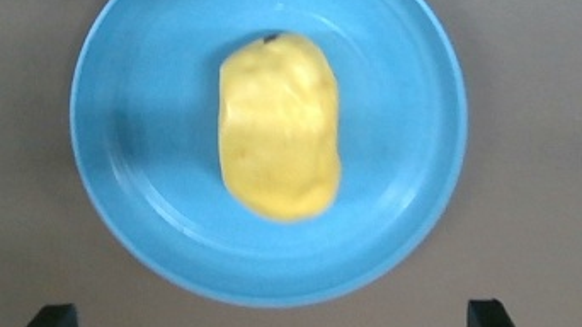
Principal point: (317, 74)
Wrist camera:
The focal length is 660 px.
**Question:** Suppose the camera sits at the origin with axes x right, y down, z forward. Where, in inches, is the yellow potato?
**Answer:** (-0.7, 0.2, 11.6)

